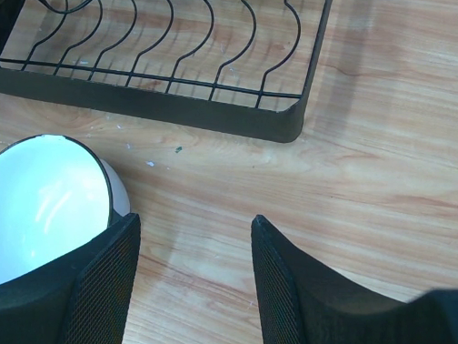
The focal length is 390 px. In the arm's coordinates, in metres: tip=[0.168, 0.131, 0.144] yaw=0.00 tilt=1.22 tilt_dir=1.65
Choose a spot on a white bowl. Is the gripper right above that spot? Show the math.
White bowl: at (45, 194)
Spot straight below the gripper: (246, 262)
Error right in the image ≈ -0.148 m
Error up in the image ≈ 0.052 m
Image right, in the arm's axes = (cos(yaw), sin(yaw)) = (cos(0.00), sin(0.00)) = (1.000, 0.000)
Image up, in the arm's axes = (-sin(yaw), cos(yaw)) = (0.000, 1.000)
Move = error right · image right + error up · image up = -0.148 · (1.000, 0.000) + 0.052 · (0.000, 1.000) = (-0.148, 0.052) m
Target = tip + move = (0.168, 0.131) + (-0.148, 0.052) = (0.020, 0.183) m
Distance to move = √((-0.148)² + 0.052²) = 0.157 m
Lined up (within 0.02 m)? 0.157 ≥ 0.02, so no
